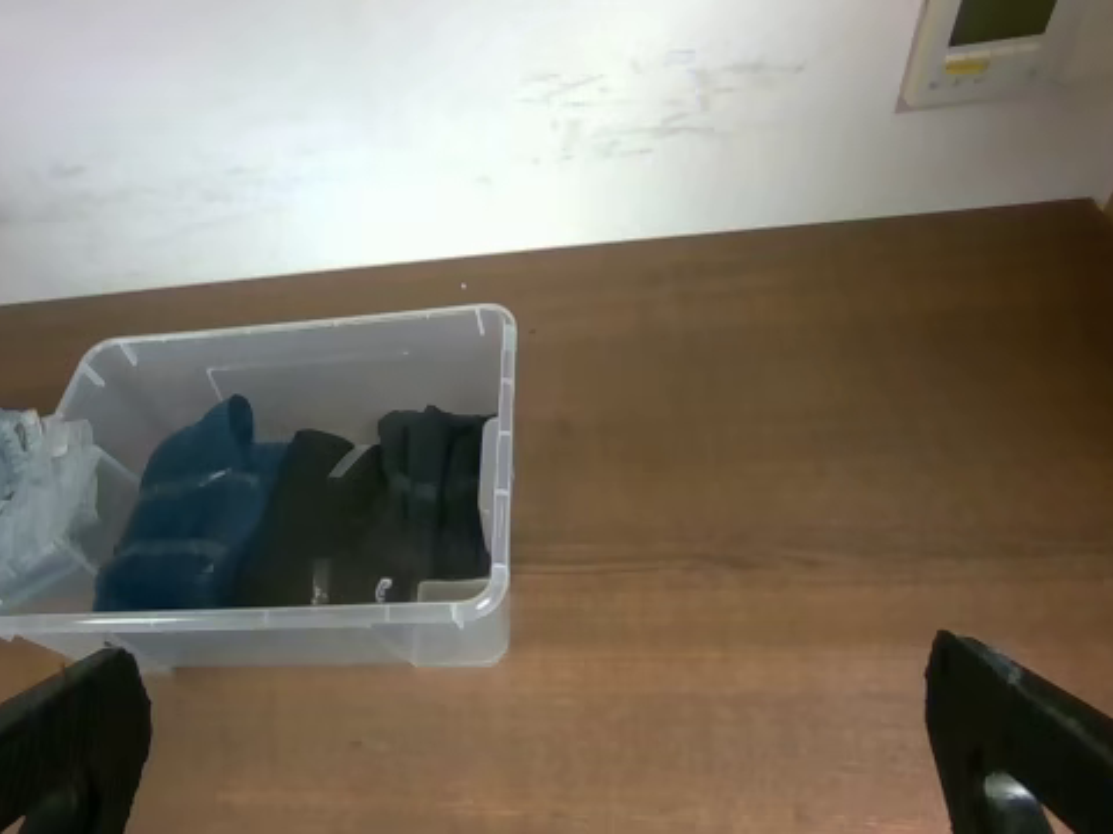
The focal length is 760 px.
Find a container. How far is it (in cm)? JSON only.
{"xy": [332, 371], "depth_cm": 68.2}
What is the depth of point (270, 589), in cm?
58.2
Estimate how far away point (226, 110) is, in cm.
76.1
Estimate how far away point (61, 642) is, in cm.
52.9
